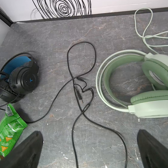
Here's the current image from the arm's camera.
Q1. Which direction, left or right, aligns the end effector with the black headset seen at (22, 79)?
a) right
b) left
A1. b

